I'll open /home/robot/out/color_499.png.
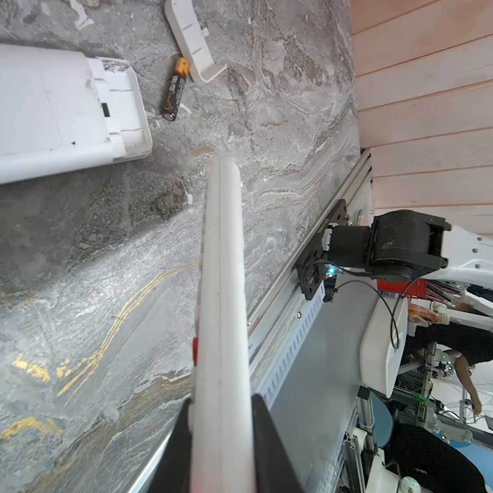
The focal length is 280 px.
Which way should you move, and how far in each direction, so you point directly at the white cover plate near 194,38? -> Just 18 millimeters to the left and 132 millimeters up.
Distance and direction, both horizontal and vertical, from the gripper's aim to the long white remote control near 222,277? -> 1 millimeter to the right and 35 millimeters up, roughly.
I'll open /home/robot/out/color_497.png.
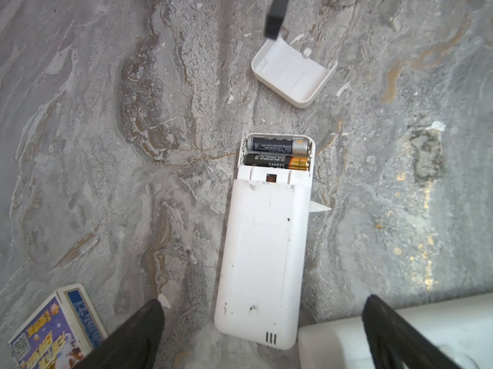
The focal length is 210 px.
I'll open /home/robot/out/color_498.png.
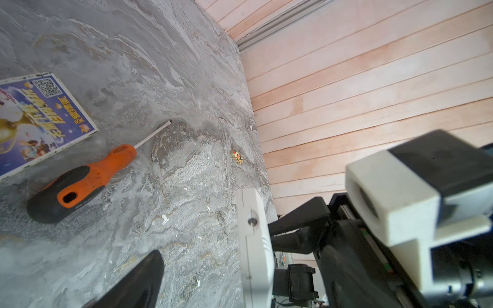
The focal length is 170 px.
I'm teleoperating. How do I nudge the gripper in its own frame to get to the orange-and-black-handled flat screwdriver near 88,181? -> 137 millimeters to the left, 1 millimeter up and 72 millimeters forward from the fingertips.
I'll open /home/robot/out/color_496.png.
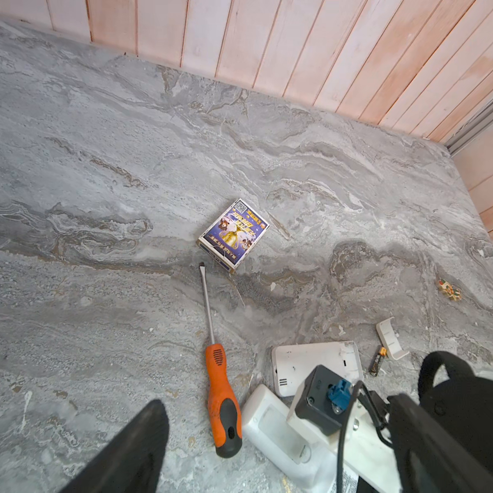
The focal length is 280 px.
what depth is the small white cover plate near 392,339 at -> 433 millimeters, roughly.
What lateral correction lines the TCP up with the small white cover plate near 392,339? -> Roughly 184 millimeters to the right for the small white cover plate near 392,339.
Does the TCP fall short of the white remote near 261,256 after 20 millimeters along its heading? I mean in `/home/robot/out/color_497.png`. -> Yes.
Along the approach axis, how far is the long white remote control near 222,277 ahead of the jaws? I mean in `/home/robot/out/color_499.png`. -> 25 millimeters in the pointing direction.
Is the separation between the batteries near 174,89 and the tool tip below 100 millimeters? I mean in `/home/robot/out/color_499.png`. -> No.
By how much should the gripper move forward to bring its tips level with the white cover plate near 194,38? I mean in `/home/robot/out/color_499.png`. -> 205 millimeters from the fingertips.
